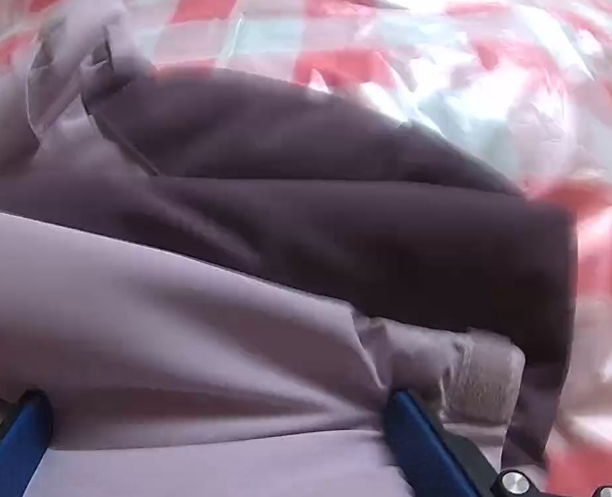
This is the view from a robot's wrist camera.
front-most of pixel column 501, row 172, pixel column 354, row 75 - pixel column 501, row 172
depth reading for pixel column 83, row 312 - 3.7 inches
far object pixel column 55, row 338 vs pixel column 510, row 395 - pixel column 510, row 395
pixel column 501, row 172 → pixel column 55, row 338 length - 8.0 inches
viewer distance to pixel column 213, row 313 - 4.1 inches
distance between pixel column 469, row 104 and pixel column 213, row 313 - 7.7 inches
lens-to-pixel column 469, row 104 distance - 8.5 inches
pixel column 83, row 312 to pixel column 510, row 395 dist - 5.2 inches
